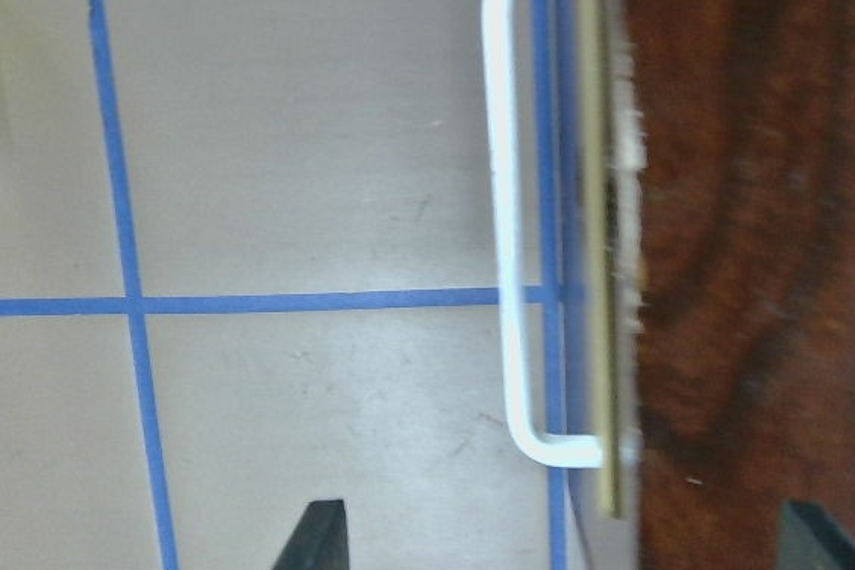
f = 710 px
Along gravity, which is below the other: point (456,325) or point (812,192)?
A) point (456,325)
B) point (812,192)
A) point (456,325)
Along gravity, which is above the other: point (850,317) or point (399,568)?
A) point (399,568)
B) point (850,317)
B) point (850,317)
